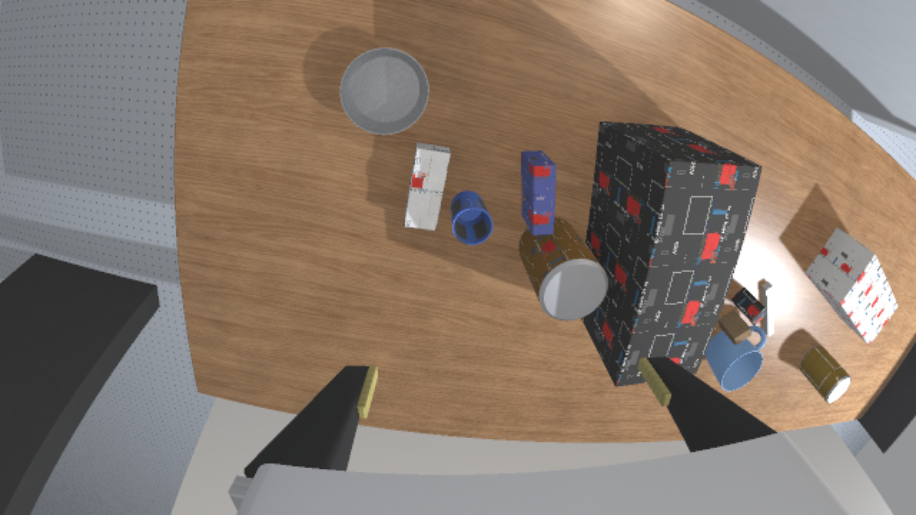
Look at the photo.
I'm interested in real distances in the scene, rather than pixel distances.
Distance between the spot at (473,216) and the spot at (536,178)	10.0 cm
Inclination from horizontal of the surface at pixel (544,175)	0 degrees
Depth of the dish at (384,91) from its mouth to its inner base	2.0 cm
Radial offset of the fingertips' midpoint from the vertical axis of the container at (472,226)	9.5 cm
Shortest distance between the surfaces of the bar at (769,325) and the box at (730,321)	6.1 cm
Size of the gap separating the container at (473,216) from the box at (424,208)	1.3 cm
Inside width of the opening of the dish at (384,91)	8.5 cm
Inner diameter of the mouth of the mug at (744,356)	8.3 cm
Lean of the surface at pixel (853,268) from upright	1 degree
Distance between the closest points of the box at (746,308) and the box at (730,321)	1.0 cm
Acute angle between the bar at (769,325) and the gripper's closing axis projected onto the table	61 degrees
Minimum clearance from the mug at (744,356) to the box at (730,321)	0.7 cm
